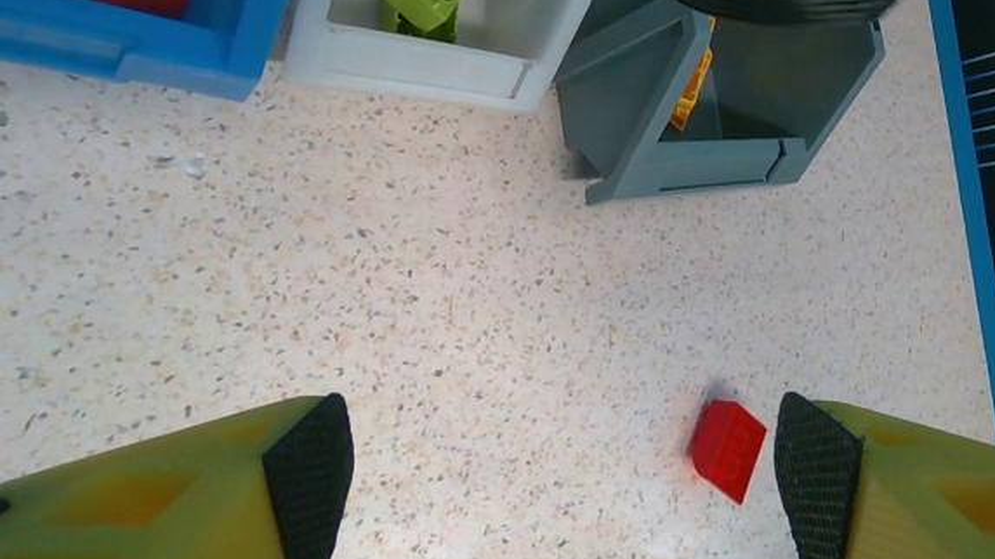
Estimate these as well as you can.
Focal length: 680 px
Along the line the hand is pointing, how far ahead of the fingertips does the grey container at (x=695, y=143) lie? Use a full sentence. Projected onto the approach axis, the distance from the fingertips to the grey container at (x=695, y=143) comes to 0.260m.
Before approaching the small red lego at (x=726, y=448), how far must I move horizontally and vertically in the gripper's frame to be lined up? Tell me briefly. Move the gripper 0.092m right and 0.233m down.
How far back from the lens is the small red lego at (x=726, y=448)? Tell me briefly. The small red lego at (x=726, y=448) sits 0.381m from the camera.
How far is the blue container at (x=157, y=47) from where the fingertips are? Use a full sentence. From the end effector fingertips to the blue container at (x=157, y=47) it is 0.203m.
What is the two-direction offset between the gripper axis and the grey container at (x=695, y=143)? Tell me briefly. You'd move 0.067m right and 0.069m down.
